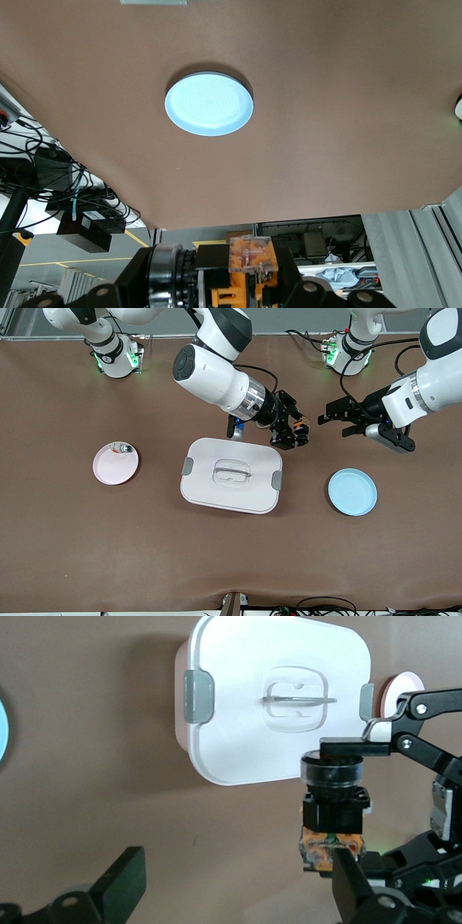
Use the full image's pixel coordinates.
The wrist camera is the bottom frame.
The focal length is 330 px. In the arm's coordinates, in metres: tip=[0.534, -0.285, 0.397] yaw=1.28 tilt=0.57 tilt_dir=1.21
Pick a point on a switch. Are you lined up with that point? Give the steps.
Switch: pixel (333, 806)
Where the gripper would land: (113, 758)
Error right in the image ≈ 0.030 m
Error up in the image ≈ 0.035 m, ignoring height (the point only appears below the landing spot because of the viewpoint)
Image right, in the arm's axes = (cos(yaw), sin(yaw)) = (cos(1.28), sin(1.28)) = (0.287, 0.958)
Image up, in the arm's axes = (-sin(yaw), cos(yaw)) = (-0.958, 0.287)
Move = error right × image right + error up × image up = 0.030 × (0.287, 0.958) + 0.035 × (-0.958, 0.287) = (-0.025, 0.039) m
Goal = tip + move = (0.534, -0.285) + (-0.025, 0.039) = (0.509, -0.246) m
Length of the move = √((-0.025)² + 0.039²) = 0.046 m
Lined up (within 0.02 m)? 0.046 ≥ 0.02, so no
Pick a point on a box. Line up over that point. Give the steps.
Box: pixel (241, 690)
Where the gripper would land: (113, 758)
Error right in the image ≈ 0.141 m
Error up in the image ≈ 0.098 m
Image right, in the arm's axes = (cos(yaw), sin(yaw)) = (cos(1.28), sin(1.28)) = (0.287, 0.958)
Image up, in the arm's axes = (-sin(yaw), cos(yaw)) = (-0.958, 0.287)
Move = error right × image right + error up × image up = 0.141 × (0.287, 0.958) + 0.098 × (-0.958, 0.287) = (-0.053, 0.163) m
Goal = tip + move = (0.534, -0.285) + (-0.053, 0.163) = (0.481, -0.122) m
Length of the move = √((-0.053)² + 0.163²) = 0.171 m
Lined up before moving (within 0.02 m)? 0.171 ≥ 0.02, so no
